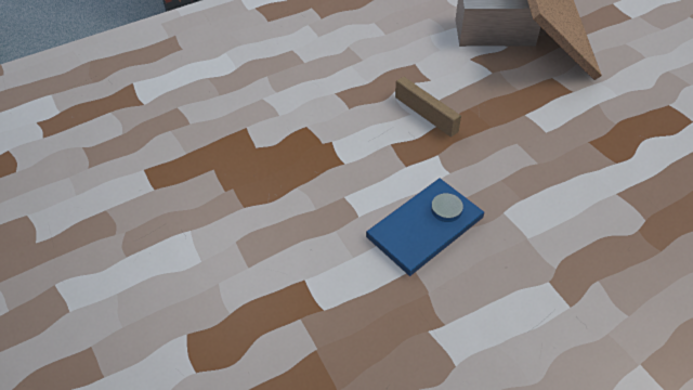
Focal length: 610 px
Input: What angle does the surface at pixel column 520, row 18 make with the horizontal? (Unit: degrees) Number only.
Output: 90
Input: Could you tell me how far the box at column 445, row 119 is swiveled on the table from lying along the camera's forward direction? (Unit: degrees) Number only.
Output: 39
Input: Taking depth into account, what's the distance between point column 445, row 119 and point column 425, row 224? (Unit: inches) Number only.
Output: 4.5
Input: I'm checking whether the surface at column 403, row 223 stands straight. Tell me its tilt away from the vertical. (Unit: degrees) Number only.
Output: 90
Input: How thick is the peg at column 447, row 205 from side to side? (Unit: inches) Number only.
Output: 1.0
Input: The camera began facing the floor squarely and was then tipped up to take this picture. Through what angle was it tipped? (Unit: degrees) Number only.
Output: 40
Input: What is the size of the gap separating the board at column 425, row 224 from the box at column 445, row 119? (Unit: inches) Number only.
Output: 2.2
